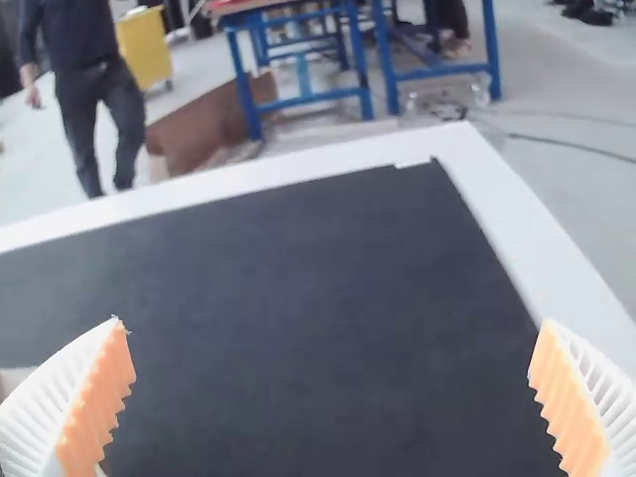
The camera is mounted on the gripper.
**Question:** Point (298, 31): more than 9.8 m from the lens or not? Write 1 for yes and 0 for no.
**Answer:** 0

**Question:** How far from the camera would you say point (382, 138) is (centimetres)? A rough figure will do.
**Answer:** about 112 cm

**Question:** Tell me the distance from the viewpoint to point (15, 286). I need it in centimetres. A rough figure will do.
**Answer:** about 88 cm

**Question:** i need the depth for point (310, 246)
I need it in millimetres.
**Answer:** about 809 mm

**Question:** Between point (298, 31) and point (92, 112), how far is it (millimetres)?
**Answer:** about 2596 mm

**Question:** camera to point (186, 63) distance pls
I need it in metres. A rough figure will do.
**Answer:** about 5.95 m

